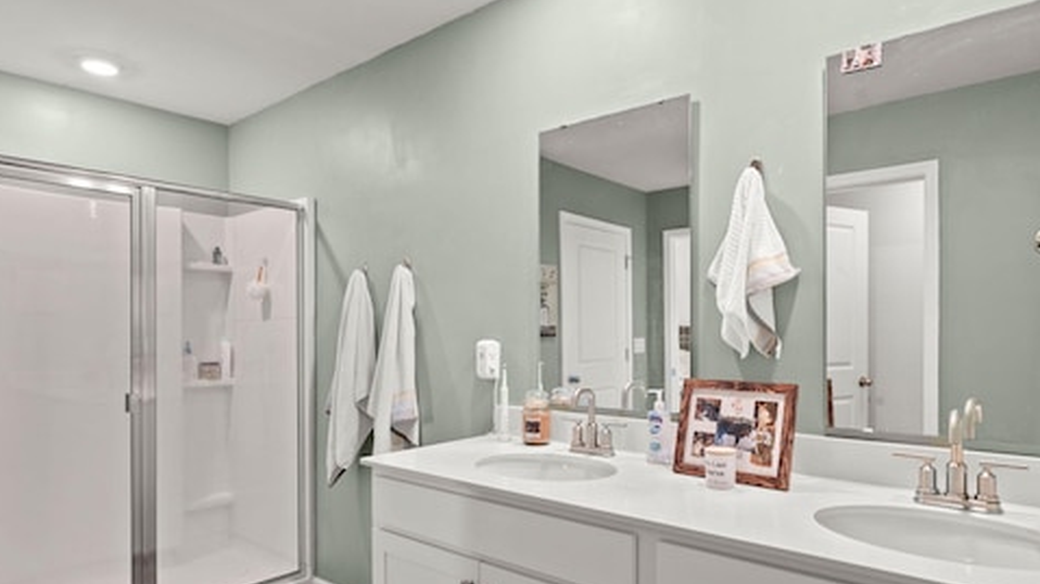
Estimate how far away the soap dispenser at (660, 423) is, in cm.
178.5
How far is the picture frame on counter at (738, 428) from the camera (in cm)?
161.4
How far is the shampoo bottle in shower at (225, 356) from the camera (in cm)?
289.5
